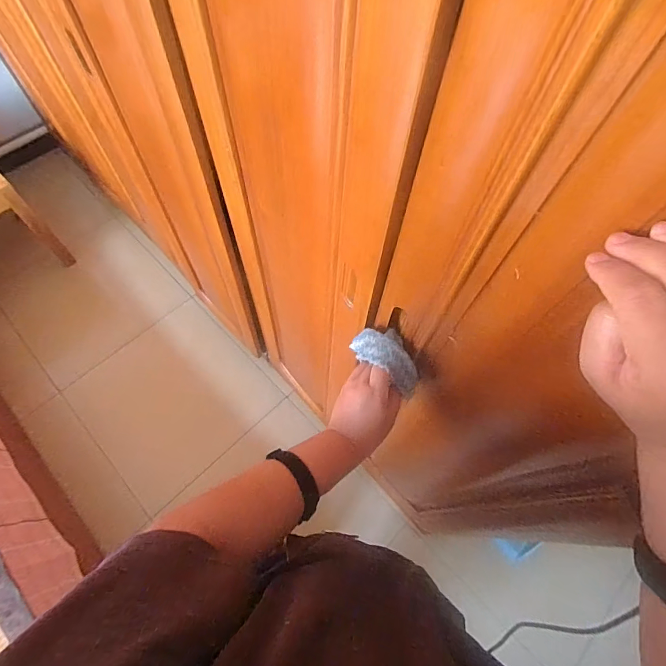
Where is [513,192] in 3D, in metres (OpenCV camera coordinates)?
(0.125, -0.097, 0.278)

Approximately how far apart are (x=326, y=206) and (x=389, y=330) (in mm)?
186

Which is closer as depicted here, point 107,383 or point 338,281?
point 338,281

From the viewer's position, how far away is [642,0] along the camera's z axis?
17.6 cm

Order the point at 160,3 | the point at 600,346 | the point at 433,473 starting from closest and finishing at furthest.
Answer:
the point at 600,346 < the point at 160,3 < the point at 433,473

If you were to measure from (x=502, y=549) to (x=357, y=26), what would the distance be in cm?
168.5

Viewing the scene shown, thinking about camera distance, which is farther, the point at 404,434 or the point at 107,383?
the point at 107,383

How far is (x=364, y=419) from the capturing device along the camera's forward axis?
0.503 m

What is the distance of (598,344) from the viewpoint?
22.6cm

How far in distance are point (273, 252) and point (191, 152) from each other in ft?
0.772

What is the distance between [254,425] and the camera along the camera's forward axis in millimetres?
1685

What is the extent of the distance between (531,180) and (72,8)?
2.996ft

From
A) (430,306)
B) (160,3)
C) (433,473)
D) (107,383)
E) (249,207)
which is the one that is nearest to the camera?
(430,306)

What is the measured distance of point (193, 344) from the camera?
175.4 cm

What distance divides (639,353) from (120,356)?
1910 millimetres

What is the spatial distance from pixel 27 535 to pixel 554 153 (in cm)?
139.7

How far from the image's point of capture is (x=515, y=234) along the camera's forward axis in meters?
0.311

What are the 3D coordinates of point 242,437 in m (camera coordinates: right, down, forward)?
(-0.377, 0.436, 1.668)

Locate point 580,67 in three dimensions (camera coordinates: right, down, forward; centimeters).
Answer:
(12.3, -13.2, 20.0)

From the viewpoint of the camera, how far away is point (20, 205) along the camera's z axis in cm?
165.7

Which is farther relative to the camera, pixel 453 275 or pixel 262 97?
pixel 262 97

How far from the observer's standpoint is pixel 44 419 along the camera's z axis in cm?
161.4

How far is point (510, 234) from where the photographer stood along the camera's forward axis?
0.313 m
